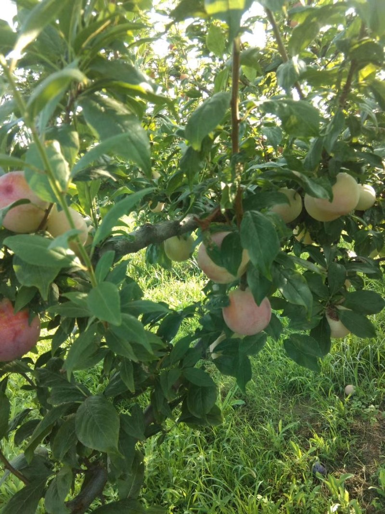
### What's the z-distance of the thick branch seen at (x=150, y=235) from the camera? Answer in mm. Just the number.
830

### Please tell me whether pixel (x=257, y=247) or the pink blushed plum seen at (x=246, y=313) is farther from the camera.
pink blushed plum seen at (x=246, y=313)

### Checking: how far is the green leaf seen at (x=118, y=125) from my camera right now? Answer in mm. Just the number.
600

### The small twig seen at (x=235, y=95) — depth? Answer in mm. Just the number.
671

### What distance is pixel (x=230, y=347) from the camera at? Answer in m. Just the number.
0.894

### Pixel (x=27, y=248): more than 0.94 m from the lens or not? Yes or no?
no

